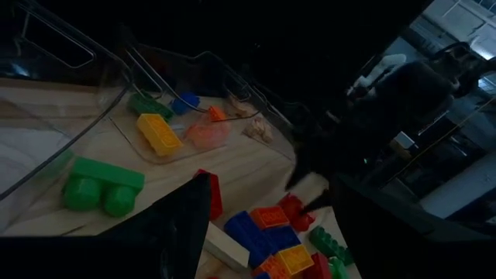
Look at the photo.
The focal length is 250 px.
To center the small orange brick at (293, 256) on the gripper's axis, what sideways and vertical motion is required? Answer in a sentence.
Answer: Adjust 49 mm to the right and 211 mm down.
how far forward along the approach axis is the small orange brick at (293, 256) relative to the finger tips
Tell me briefly.
Answer: 174 mm along the approach axis.
Operator check: the blue block at (242, 229) left or right of TCP? Answer in a sentence.
Answer: That's left.
How much lateral travel brings the tool tip in line with the green brick at (142, 104)? Tell me briefly.
Answer: 182 mm to the left, roughly.
Work out how far the gripper fingertips are from the orange block at (269, 217). Tell me briefly.
Answer: Something like 280 mm.
Still short of the blue block at (242, 229) after the jaws advance 410 mm straight ahead?
Answer: No.
